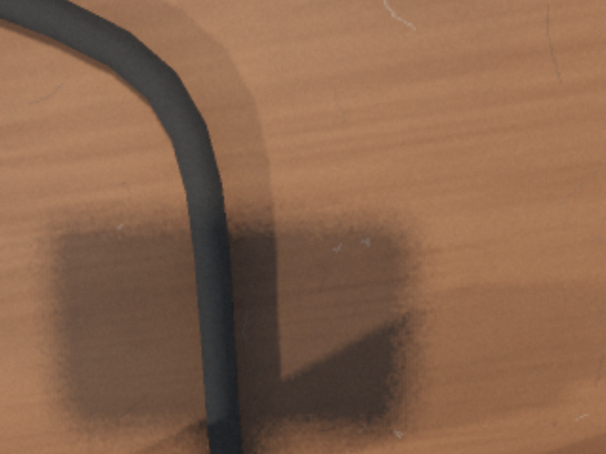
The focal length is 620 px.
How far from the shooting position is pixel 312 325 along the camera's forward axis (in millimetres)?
118

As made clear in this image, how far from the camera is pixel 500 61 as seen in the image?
4.42 inches

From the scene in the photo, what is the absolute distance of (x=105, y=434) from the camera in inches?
4.64

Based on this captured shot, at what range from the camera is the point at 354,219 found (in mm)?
115

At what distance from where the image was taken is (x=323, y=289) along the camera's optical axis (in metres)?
0.117

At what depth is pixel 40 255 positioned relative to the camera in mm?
108

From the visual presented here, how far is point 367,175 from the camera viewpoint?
11.3 cm

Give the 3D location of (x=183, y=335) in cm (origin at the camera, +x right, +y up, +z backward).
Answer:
(-2.3, -2.1, -11.5)

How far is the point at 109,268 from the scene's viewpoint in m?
0.110

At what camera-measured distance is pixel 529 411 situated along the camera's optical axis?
129 mm

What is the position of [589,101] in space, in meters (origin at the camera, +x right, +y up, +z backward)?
(0.047, 0.021, -0.116)

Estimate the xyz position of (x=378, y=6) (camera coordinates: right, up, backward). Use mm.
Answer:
(12, 36, -107)
